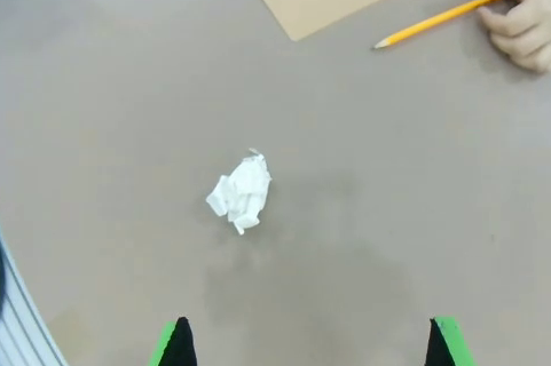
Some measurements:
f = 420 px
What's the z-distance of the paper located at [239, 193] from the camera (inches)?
The camera is 12.2 in from the paper located at [239, 193].

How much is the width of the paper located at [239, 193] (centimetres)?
I'd say 4.9 cm.

